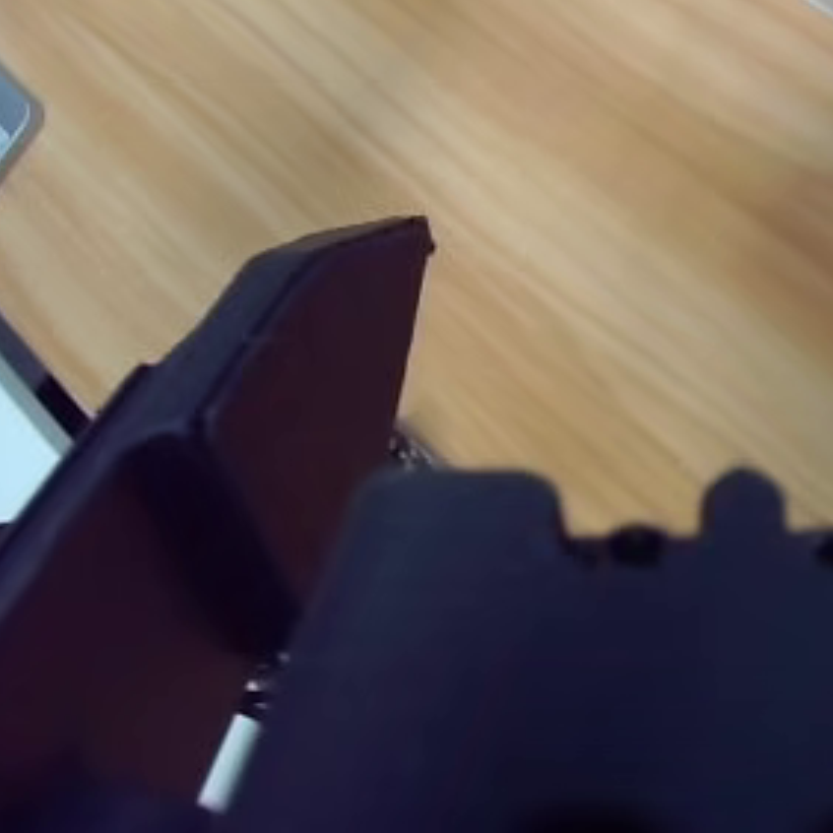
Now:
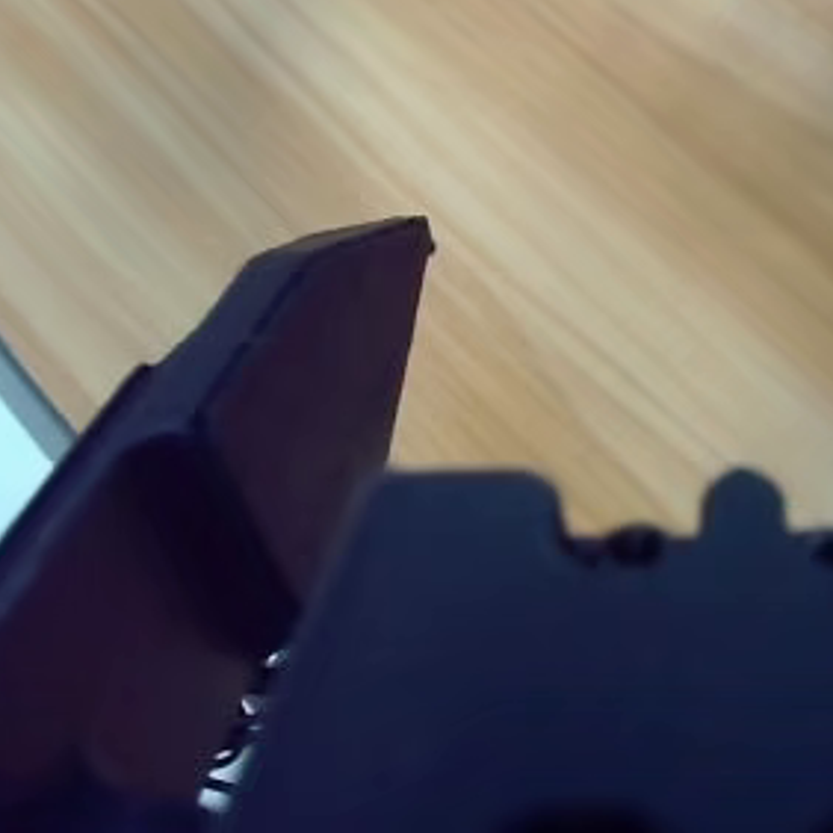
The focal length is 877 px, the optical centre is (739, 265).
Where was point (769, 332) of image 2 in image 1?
[778, 324]
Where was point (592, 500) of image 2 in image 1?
[629, 476]
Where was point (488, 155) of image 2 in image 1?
[550, 202]
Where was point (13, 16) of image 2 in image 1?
[119, 107]
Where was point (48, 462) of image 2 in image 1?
hidden
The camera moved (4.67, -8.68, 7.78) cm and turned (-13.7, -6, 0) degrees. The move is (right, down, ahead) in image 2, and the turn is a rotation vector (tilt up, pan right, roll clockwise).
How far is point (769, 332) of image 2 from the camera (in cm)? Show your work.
Same point in image 1: (778, 324)
Lens distortion: small
Without the rotation = (778, 324) rotated by (13.7, 6, 0) degrees = (872, 112)
Disparity in y = 112 - 332 = -220 px
Pixels from centre = 112 - 265 = -153 px
Depth = (focal length · move down - pixels from centre · move ahead) / disparity = (877 · (-8.68) - (-153) · 7.78) / (-220) = (-7612.36 - (-1190.34)) / (-220) = -6422.02 / (-220) = 29.2 cm
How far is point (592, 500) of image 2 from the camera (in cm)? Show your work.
Same point in image 1: (629, 476)
Lens distortion: small
Without the rotation = (629, 476) rotated by (13.7, 6, 0) degrees = (724, 261)
Disparity in y = 261 - 500 = -239 px
Pixels from centre = 261 - 265 = -4 px
Depth = (focal length · move down - pixels from centre · move ahead) / disparity = (877 · (-8.68) - (-4) · 7.78) / (-239) = (-7612.36 - (-31.12)) / (-239) = -7581.24 / (-239) = 31.7 cm
